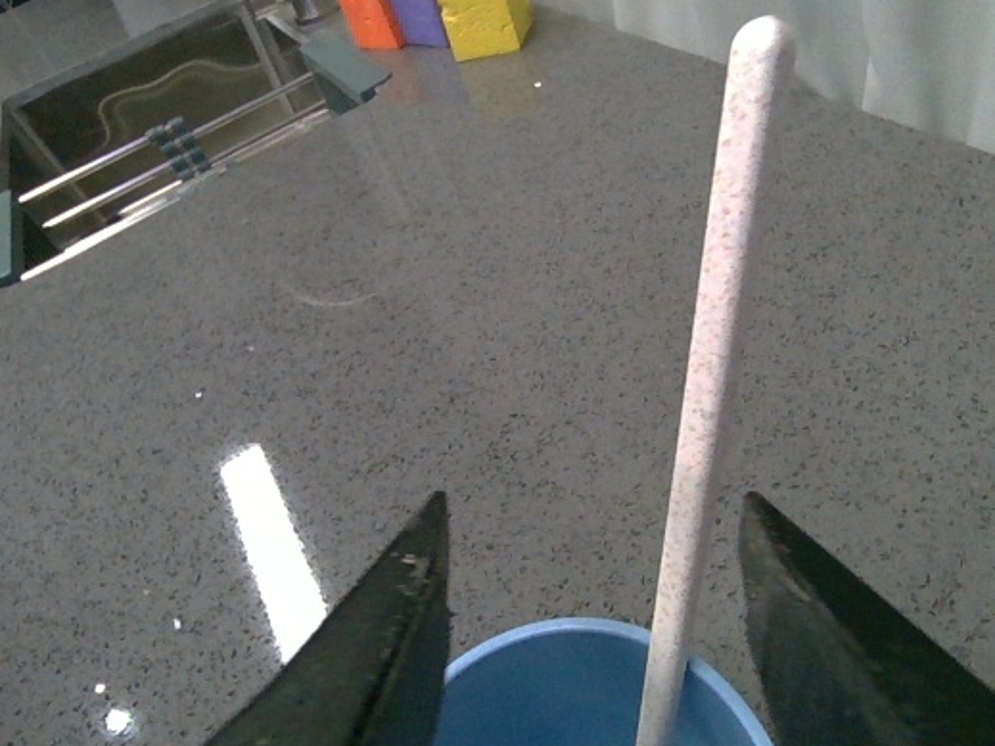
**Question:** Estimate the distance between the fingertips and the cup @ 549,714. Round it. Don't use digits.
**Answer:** Nine centimetres

